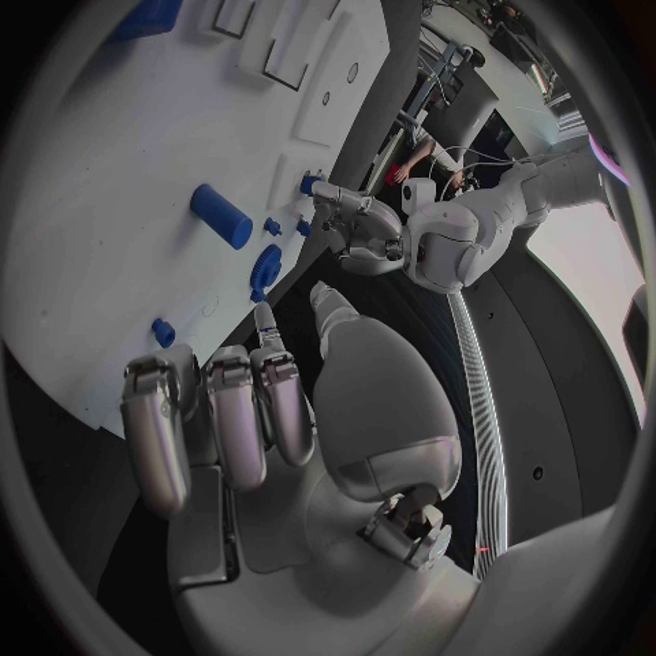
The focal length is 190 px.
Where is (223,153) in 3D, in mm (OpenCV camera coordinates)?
(-58, -82, 81)

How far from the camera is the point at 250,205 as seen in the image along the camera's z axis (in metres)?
0.148

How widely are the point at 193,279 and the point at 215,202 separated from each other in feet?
0.199

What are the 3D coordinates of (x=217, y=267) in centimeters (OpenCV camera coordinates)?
(-9.4, -4.3, 14.7)

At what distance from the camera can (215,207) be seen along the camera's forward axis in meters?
0.079

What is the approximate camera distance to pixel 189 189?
7.2 cm

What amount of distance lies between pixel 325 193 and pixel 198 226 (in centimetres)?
15.6

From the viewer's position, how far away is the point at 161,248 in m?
0.074

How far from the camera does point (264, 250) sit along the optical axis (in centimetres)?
23.3

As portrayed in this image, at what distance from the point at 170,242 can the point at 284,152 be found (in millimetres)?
126

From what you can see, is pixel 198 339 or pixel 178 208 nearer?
pixel 178 208

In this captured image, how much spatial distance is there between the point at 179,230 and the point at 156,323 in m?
0.052

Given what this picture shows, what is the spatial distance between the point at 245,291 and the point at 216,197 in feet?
0.572

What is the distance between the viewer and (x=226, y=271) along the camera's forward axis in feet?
0.551

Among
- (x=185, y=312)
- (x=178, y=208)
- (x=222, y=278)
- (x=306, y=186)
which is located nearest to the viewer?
(x=178, y=208)

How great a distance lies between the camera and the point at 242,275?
0.696ft

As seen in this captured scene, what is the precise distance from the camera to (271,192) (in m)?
0.166

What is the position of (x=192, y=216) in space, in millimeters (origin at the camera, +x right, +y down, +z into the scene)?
(-77, -52, 85)

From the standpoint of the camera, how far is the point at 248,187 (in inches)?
5.03

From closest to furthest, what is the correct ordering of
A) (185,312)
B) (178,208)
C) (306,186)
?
(178,208), (185,312), (306,186)

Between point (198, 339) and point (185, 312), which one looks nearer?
point (185, 312)

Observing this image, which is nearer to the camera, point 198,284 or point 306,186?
point 198,284

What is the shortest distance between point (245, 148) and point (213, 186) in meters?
0.032
